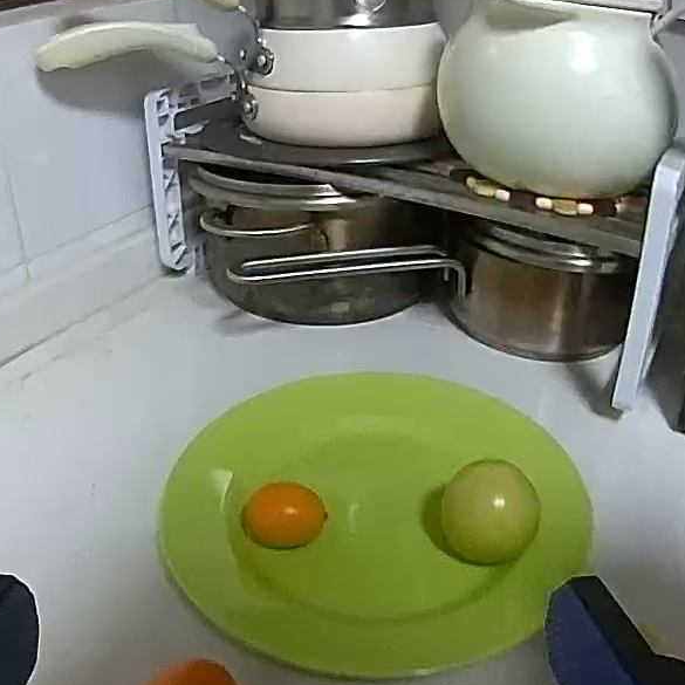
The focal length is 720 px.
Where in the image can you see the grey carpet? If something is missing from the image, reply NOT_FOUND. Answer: NOT_FOUND
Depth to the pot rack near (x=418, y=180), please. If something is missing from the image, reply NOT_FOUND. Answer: 17.4 inches
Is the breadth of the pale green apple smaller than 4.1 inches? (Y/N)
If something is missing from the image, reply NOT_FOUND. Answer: Y
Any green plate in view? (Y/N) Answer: Y
